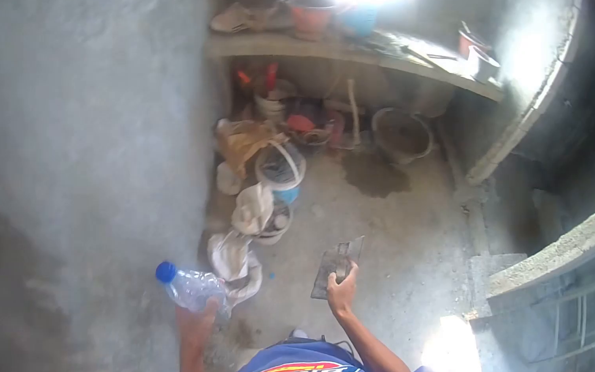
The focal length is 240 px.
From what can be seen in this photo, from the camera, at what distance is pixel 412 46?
118.2 centimetres

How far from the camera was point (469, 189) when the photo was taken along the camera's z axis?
68.92 inches

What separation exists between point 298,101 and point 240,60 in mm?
597

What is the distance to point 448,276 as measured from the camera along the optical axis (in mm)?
1428

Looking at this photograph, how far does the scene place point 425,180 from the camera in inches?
71.51

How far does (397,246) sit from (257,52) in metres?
1.507

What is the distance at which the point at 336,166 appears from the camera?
6.302 ft

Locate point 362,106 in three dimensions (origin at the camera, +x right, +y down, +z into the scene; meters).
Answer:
(0.566, -0.688, 1.976)

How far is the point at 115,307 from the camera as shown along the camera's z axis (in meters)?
0.540

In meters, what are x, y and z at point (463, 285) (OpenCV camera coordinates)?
(1.236, 0.707, 1.360)

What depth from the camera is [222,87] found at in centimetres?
161.4

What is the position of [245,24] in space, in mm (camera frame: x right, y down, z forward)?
(-281, -943, 1164)

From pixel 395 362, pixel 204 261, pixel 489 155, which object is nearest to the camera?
pixel 395 362

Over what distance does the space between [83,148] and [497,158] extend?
100.79 inches

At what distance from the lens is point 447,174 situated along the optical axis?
6.059 ft

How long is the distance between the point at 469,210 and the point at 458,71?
1.171 meters

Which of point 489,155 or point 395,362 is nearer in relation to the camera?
point 395,362

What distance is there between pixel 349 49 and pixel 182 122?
96.6 cm

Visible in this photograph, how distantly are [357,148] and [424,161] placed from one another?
0.601 m

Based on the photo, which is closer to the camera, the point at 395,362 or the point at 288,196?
the point at 395,362

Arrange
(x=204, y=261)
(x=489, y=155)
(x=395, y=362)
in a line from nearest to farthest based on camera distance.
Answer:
1. (x=395, y=362)
2. (x=204, y=261)
3. (x=489, y=155)

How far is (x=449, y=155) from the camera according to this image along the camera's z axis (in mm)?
1833
